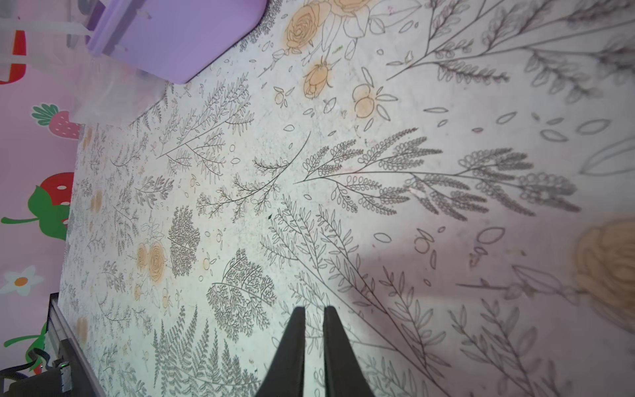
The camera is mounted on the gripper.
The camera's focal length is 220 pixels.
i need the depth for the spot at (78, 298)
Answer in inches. The spot at (78, 298) sits about 16.1 inches away.
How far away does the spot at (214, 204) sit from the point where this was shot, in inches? 7.3 inches from the camera.
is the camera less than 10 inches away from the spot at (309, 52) Yes
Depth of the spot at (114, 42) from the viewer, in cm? 16.9 centimetres.
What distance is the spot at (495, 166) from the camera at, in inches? The depth is 3.2 inches.
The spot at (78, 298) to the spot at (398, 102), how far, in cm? Best guess: 60.6 centimetres.
